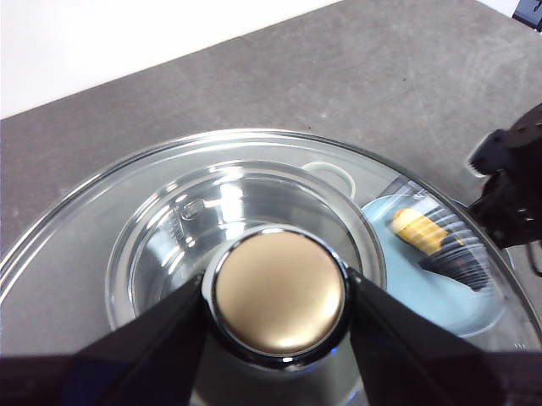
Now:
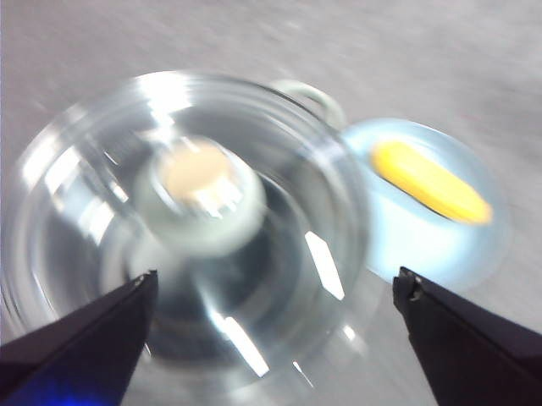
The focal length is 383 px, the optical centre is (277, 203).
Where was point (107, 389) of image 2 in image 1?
on the gripper
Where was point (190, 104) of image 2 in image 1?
[246, 180]
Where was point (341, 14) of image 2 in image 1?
[368, 114]
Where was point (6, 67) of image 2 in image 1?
[110, 154]
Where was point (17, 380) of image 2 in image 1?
on the gripper
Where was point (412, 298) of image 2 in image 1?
on the gripper
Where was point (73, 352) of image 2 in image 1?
on the gripper
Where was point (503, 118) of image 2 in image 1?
hidden
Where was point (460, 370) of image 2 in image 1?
on the gripper
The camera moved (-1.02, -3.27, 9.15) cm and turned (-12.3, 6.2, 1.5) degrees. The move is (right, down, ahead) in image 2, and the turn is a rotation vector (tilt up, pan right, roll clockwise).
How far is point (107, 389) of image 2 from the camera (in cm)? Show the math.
Match in image 1: it moves with the camera, so can't triangulate
Depth by eye ≈ 10.0 cm
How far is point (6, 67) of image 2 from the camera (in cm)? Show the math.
Match in image 1: (110, 154)
Lens distortion: small
With the camera's turn undone = (110, 154) rotated by (12.3, -6.2, -1.5) degrees = (45, 67)
Shift in x = 45 − 6 = 39 px
Pixels from centre = 45 − 277 = -232 px
Depth = (focal length × move right − pixels from centre × move ahead) ÷ shift = (383 × (-1.02) − (-232) × 9.15) ÷ 39 = (-390.66 − (-2122.8)) ÷ 39 = 1732.14 ÷ 39 = 44.4 cm
